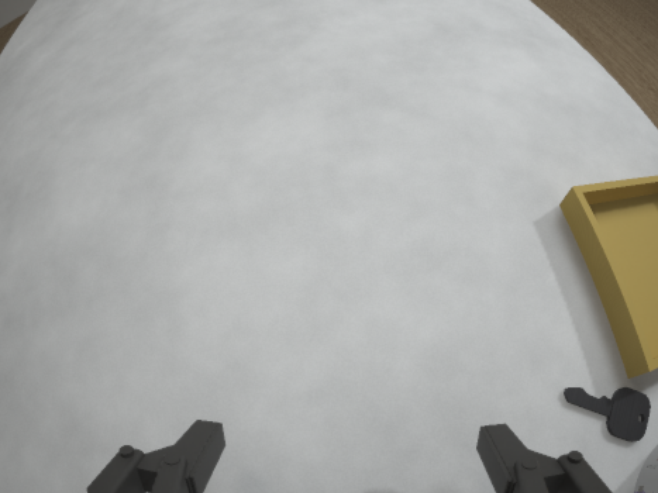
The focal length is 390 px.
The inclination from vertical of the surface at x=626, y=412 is 90°.
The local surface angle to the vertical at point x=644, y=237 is 90°.
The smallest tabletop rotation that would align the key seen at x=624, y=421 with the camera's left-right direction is 27°.
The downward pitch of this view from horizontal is 62°.
